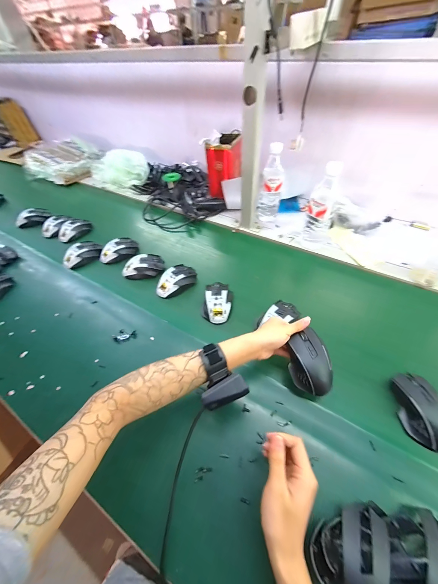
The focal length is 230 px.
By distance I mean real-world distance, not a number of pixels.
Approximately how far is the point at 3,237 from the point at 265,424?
1.061 metres

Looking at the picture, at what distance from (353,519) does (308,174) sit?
0.872 metres

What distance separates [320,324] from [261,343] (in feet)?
1.732

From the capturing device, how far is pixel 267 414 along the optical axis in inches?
15.58

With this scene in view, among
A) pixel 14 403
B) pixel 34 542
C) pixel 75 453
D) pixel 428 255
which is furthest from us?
pixel 428 255

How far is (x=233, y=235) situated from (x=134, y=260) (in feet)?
1.227

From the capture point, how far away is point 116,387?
316 mm

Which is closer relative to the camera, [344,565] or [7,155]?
[344,565]

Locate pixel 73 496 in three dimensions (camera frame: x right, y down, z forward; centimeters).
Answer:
(-14.5, 20.3, 22.4)

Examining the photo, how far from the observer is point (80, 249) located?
0.689 metres

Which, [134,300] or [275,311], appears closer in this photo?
[275,311]

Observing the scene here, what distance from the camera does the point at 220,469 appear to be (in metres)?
0.357

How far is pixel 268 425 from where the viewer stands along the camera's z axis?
385 millimetres

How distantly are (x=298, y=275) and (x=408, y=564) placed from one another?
2.330 ft

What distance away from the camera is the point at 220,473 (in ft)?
1.158

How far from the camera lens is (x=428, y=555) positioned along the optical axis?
0.856 feet

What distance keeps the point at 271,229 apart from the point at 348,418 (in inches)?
24.35

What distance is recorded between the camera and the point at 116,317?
55.5cm

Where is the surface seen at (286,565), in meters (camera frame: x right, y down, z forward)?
(0.071, 0.289, 0.239)

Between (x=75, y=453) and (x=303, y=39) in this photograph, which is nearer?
(x=75, y=453)

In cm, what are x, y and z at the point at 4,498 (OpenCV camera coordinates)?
(-17.8, 17.1, 18.7)

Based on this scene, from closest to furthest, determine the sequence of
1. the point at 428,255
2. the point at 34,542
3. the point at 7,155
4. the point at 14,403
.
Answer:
the point at 34,542 < the point at 14,403 < the point at 428,255 < the point at 7,155

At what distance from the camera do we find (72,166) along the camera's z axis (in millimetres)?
1008
